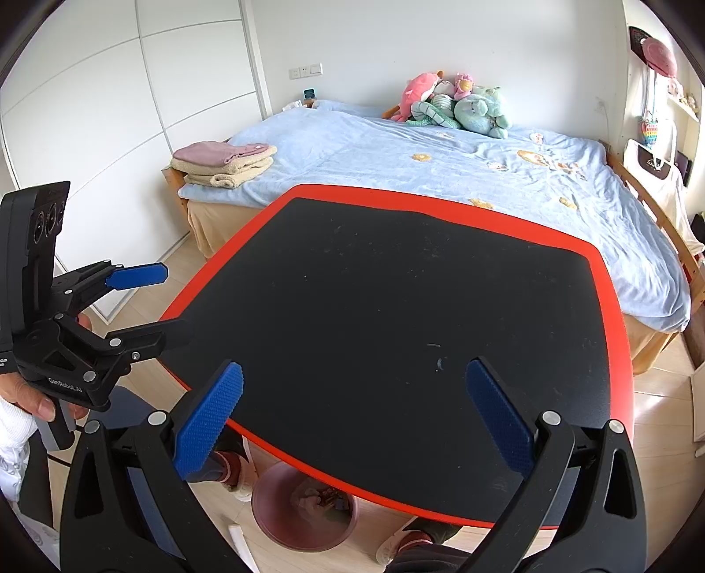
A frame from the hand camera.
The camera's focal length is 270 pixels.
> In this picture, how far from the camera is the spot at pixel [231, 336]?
34 centimeters
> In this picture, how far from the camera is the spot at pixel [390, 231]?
46 centimeters
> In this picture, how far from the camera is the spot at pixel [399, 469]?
21 centimeters
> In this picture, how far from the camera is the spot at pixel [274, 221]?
53 centimeters
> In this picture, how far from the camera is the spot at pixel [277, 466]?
43 centimeters
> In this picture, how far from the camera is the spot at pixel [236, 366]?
10 centimeters
